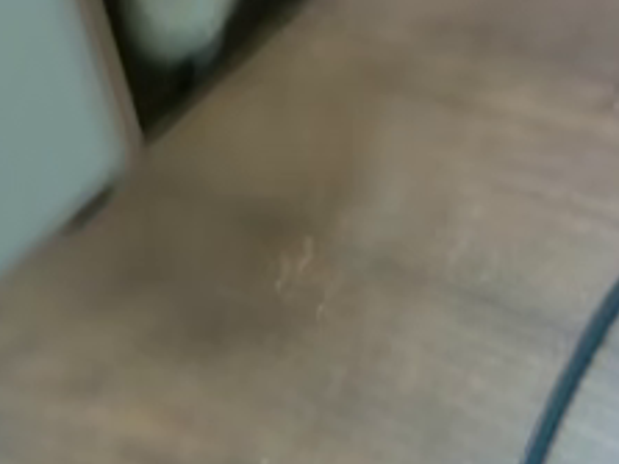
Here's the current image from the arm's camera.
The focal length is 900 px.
**Question:** By how much does the camera's distance to the spot at pixel <4, 454> exceed its distance to the spot at pixel <403, 459>, in centimetres?
**Answer:** By about 7.2 cm.

**Question:** Which lies at a shorter distance from the camera: the spot at pixel <387, 48> or the spot at pixel <423, 445>?
**Answer:** The spot at pixel <423, 445> is closer to the camera.

**Question:** Report the depth value at the spot at pixel <76, 54>. Measure in centimetres.
**Answer:** Roughly 18.5 cm from the viewpoint.

**Question:** From the spot at pixel <4, 454>, how far is the spot at pixel <76, 54>, in centimetres?
**Answer:** I'd say 23.8 cm.

**Question:** The spot at pixel <95, 123> — depth, in centimetres?
**Answer:** 19.5 cm, roughly.

**Question:** The spot at pixel <423, 445> and the spot at pixel <403, 459>: distance, in centimetres?
**Answer:** Roughly 0.7 cm.

**Question:** Given 14 cm, is the spot at pixel <509, 262> nearer the camera than that?
**Answer:** No

